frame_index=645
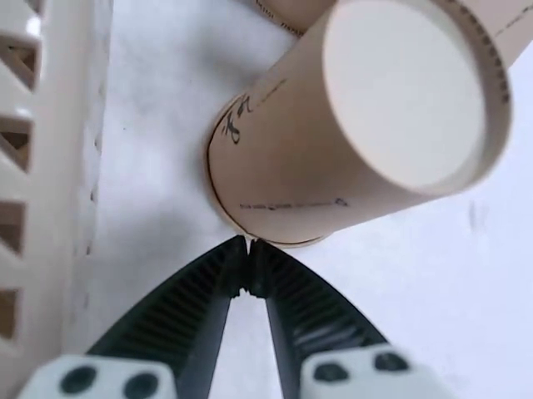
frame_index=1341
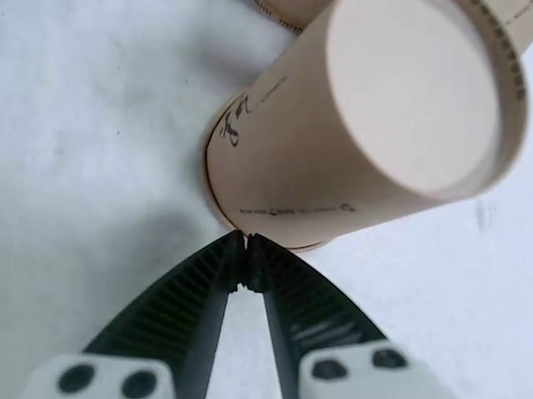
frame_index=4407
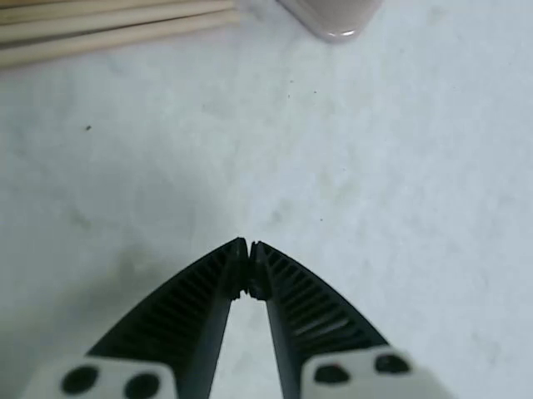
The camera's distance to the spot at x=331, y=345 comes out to 0.087 m.
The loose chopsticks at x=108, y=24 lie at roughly 0.141 m from the camera.
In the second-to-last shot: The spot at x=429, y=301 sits 0.176 m from the camera.
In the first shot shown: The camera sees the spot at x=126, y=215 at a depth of 0.129 m.
